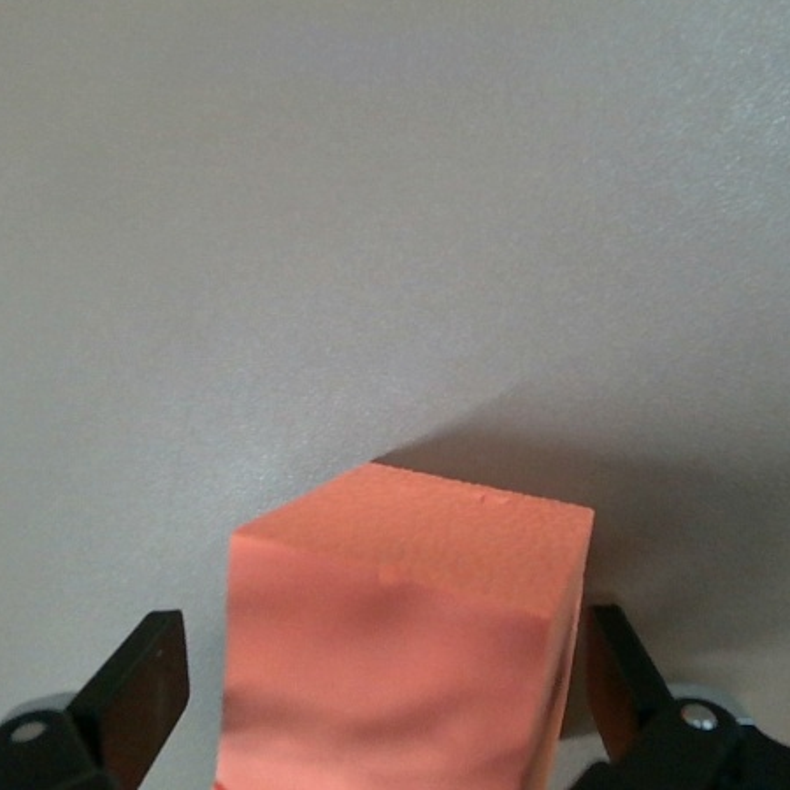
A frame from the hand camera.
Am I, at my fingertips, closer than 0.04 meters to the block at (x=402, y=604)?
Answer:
Nope.
